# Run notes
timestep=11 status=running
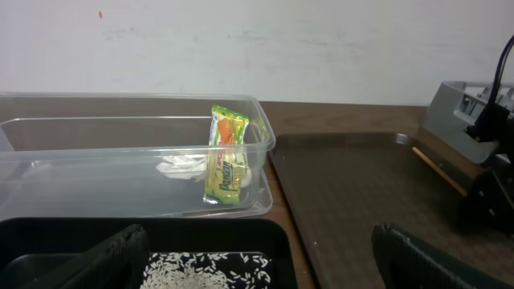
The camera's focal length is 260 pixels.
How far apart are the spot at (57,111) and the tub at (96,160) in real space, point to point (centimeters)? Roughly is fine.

15 centimeters

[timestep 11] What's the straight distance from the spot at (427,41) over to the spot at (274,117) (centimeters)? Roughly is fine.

40 centimeters

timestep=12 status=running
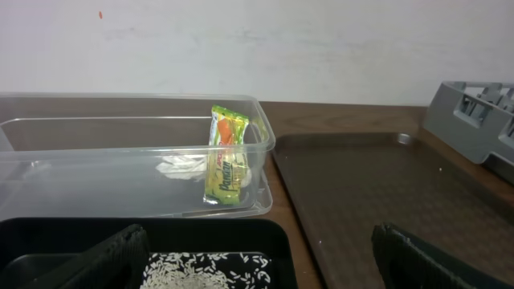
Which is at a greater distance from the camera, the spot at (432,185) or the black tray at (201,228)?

The spot at (432,185)

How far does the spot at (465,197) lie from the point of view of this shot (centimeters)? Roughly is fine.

37 centimeters

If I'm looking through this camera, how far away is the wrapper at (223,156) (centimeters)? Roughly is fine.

27 centimeters

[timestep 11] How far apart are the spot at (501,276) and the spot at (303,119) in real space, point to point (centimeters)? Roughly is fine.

37 centimeters

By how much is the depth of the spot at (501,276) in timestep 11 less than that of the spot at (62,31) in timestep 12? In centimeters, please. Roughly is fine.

22 centimeters

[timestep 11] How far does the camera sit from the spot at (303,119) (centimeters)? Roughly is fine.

55 centimeters

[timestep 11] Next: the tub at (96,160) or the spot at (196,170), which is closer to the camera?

The tub at (96,160)

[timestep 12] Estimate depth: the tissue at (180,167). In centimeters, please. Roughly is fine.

27 centimeters

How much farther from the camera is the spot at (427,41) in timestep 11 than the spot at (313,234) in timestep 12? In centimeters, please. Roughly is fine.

30 centimeters

